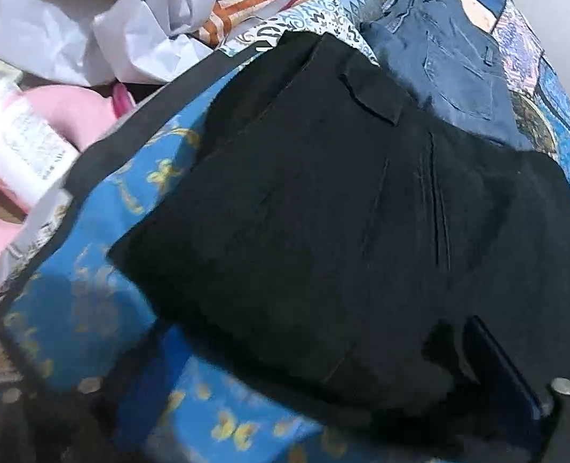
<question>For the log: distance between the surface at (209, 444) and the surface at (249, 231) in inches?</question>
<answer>2.6</answer>
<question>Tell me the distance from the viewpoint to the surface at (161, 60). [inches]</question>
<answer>9.6</answer>
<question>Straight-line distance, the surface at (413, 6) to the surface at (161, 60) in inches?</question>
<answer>13.7</answer>
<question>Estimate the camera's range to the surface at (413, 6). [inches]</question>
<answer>14.0</answer>
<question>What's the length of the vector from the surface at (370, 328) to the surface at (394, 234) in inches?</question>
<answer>1.6</answer>
